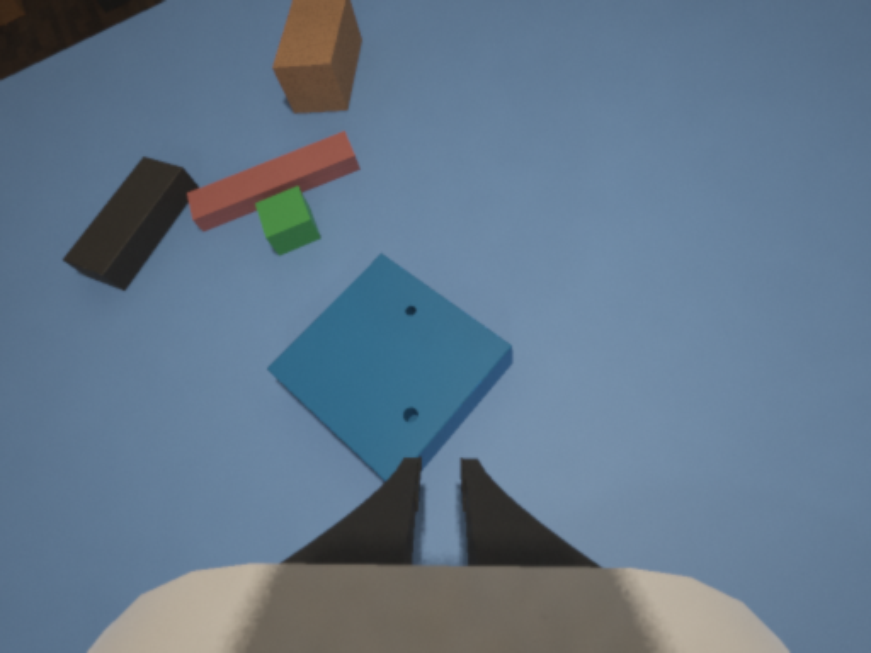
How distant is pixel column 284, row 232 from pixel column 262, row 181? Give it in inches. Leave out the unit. 1.8
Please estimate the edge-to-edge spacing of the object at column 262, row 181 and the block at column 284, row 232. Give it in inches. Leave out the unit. 0.5
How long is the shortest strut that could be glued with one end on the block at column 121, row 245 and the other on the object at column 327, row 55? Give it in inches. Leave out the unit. 3.0
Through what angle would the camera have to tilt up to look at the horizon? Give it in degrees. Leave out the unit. 63
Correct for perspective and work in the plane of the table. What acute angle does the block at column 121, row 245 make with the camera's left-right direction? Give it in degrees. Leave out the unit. 67
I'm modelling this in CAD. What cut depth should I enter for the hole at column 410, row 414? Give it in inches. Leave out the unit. 0.5
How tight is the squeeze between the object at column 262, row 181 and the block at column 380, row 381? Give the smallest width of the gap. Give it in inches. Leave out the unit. 3.1
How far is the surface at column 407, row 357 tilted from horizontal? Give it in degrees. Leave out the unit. 0
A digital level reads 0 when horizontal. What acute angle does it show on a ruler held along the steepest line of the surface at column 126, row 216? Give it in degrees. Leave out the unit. 0
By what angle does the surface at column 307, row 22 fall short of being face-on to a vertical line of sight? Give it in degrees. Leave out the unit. 0
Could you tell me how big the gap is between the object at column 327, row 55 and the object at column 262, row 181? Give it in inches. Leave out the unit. 1.2
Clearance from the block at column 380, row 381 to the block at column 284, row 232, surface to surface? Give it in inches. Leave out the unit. 1.9
